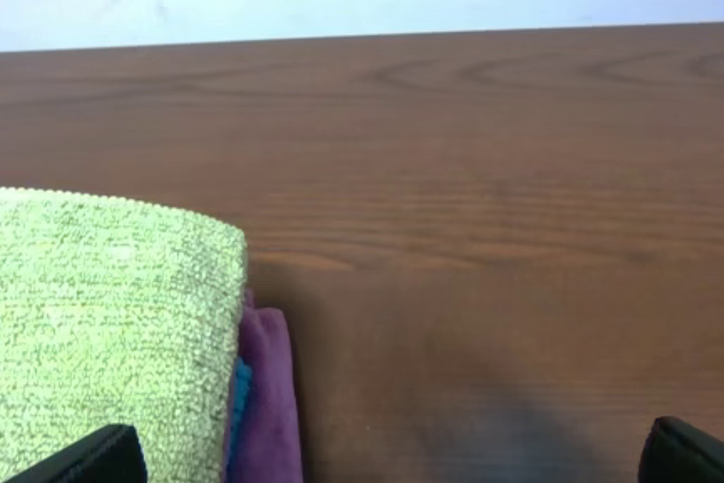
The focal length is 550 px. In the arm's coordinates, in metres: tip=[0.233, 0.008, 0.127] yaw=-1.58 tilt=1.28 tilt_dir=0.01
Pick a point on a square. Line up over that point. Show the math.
Square: pixel (12, 355)
Spot straight below the gripper: below the image
Offset right in the image ~ -0.115 m
Offset up in the image ~ 0.053 m
Image right, in the arm's axes = (cos(yaw), sin(yaw)) = (cos(-1.58), sin(-1.58)) = (-0.009, -1.000)
Image up, in the arm's axes = (-sin(yaw), cos(yaw)) = (1.000, -0.009)
Move = offset right * image right + offset up * image up = -0.115 * (-0.009, -1.000) + 0.053 * (1.000, -0.009) = (0.054, 0.115) m
Target = tip + move = (0.233, 0.008) + (0.054, 0.115) = (0.287, 0.123) m
Distance to move = sqrt(0.054**2 + 0.115**2) = 0.127 m
Lined up before moving (within 0.02 m)? 0.127 >= 0.02, so no
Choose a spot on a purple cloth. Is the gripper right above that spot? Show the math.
Purple cloth: pixel (270, 440)
Spot straight below the gripper: below the image
Offset right in the image ~ -0.050 m
Offset up in the image ~ 0.065 m
Image right, in the arm's axes = (cos(yaw), sin(yaw)) = (cos(-1.58), sin(-1.58)) = (-0.009, -1.000)
Image up, in the arm's axes = (-sin(yaw), cos(yaw)) = (1.000, -0.009)
Move = offset right * image right + offset up * image up = -0.050 * (-0.009, -1.000) + 0.065 * (1.000, -0.009) = (0.065, 0.049) m
Target = tip + move = (0.233, 0.008) + (0.065, 0.049) = (0.298, 0.057) m
Distance to move = sqrt(0.065**2 + 0.049**2) = 0.081 m
Lined up (within 0.02 m)? 0.081 >= 0.02, so no
